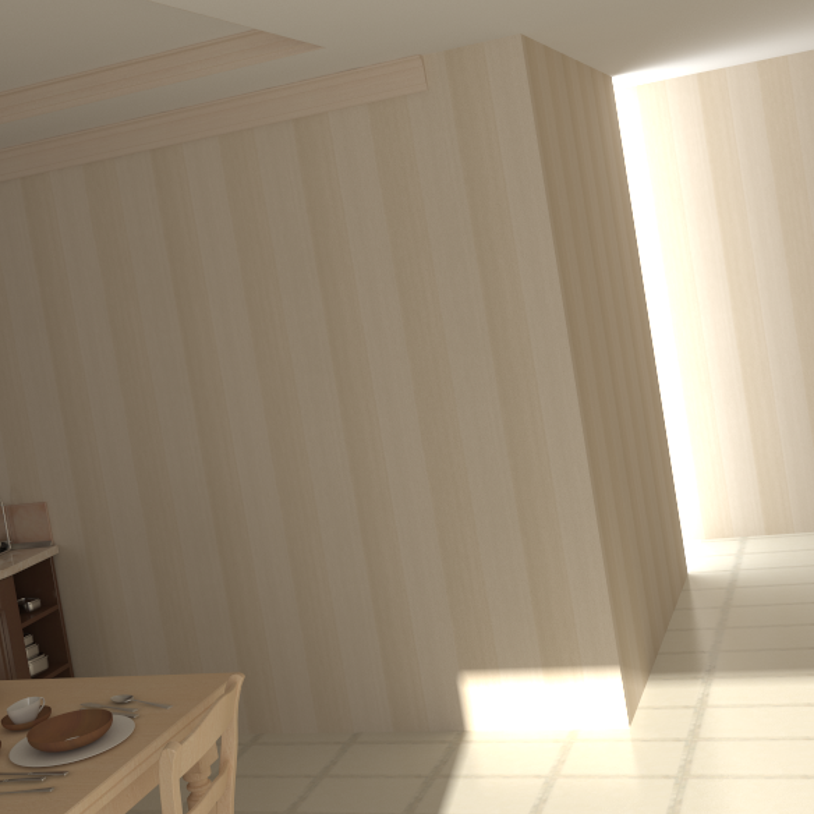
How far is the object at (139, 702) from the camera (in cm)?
317.5
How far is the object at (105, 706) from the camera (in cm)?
318.8
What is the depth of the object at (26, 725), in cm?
315.7
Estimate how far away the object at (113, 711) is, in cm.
313.6
